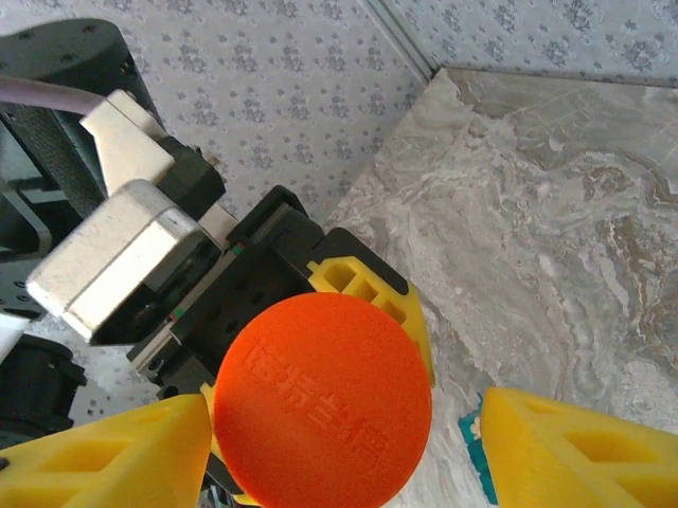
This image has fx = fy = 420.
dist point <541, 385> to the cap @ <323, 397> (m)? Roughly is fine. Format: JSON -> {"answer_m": 0.42}
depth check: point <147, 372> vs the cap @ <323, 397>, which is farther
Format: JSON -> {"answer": "point <147, 372>"}
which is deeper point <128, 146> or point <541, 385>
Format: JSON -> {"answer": "point <541, 385>"}
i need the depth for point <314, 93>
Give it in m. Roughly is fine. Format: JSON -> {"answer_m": 0.79}
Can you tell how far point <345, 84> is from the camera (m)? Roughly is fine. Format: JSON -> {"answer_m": 0.81}
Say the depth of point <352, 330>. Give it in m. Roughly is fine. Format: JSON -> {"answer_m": 0.09}
